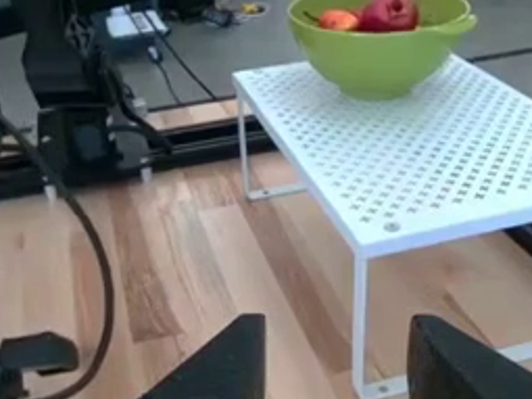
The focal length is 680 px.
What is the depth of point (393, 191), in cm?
45.0
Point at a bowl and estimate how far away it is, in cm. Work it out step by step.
Pixel: (372, 63)
Edges: (295, 36), (453, 46)
Span in pixels = √((453 − 295)² + (46 − 36)²) = 158 px
Actual span ≈ 12.5 cm
Depth = focal length × actual span / span in pixels = 680 × 12.5 / 158 = 53.8 cm
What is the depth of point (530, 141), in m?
0.504
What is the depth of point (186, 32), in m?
3.882
